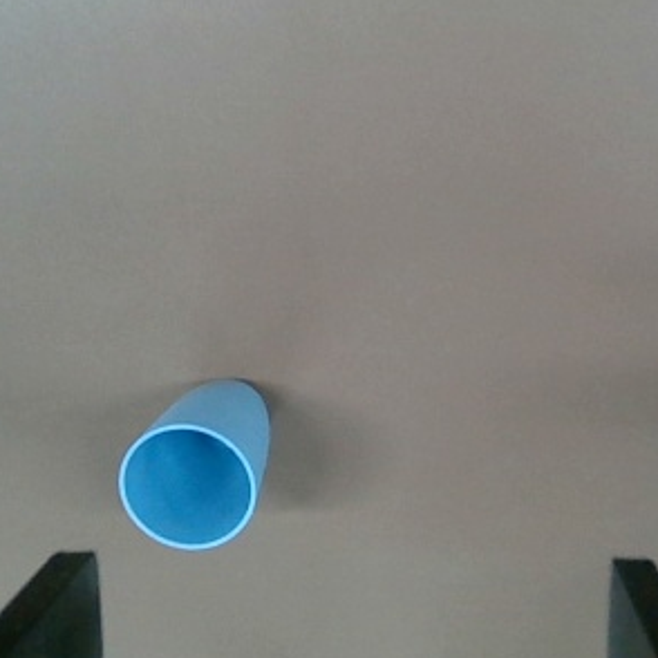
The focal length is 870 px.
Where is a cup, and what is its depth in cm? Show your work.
Position in the image: (193, 473)
Opposite edges: (143, 530), (265, 409)
Apparent size = √((265 - 143)² + (530 - 409)²) = 172 px
Real size ≈ 10.6 cm
Depth = focal length · real size / apparent size = 870 · 10.6 / 172 = 53.6 cm
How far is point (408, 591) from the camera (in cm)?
62.3
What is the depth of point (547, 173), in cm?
55.3
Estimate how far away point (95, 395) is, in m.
0.59
